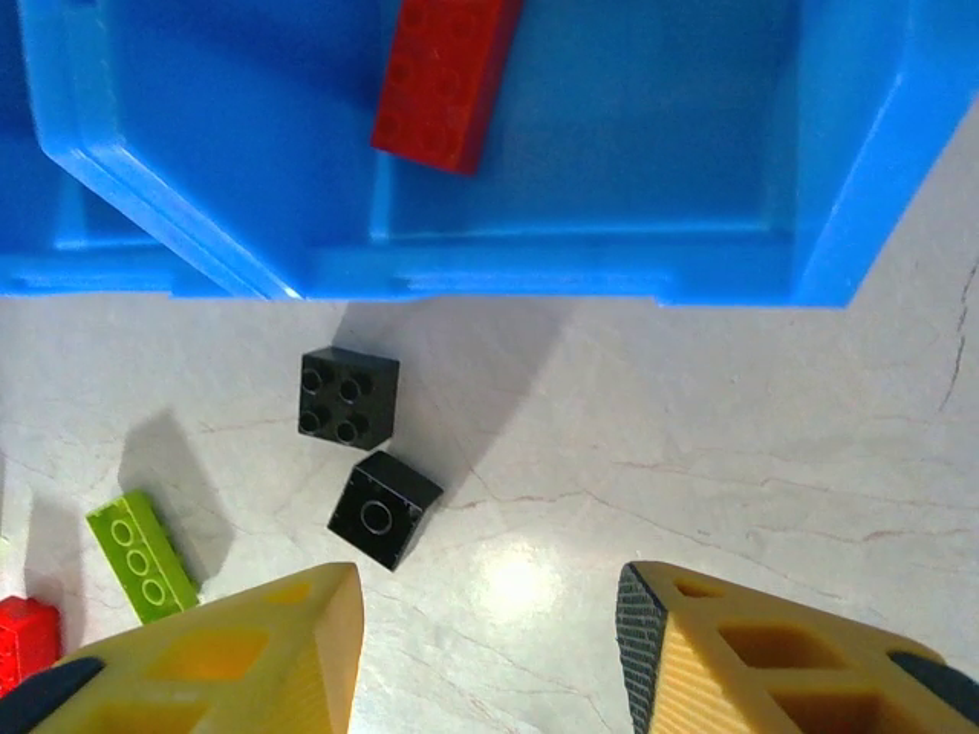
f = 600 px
**Question:** After a left-right flip of the image, is the red lego at [450, 49] to the left or right of the lime brick at [133, 542]?
**Answer:** Left

**Question:** Ranking the objects by how close they appear to the image's bottom edge, closest first, does the red lego at [450, 49] rank above the lime brick at [133, 542]?
**Answer:** No

**Question:** To touch the lime brick at [133, 542], would the camera have to travel farther than the red lego at [450, 49] is from it?
**Answer:** Yes

**Question:** If the two objects were slid sideways until they lined up along the camera's line of sight, which would be blocked from view, the lime brick at [133, 542] or the red lego at [450, 49]?
**Answer:** The lime brick

**Question:** Which vertical rule-of-thirds line is the blue tray at [692, 152] nearer to: left or right?
**Answer:** Right

**Question:** A hand sweeping in sideways from the left side of the frame would come level with which one first, the red lego at [450, 49] or the lime brick at [133, 542]?
**Answer:** The lime brick

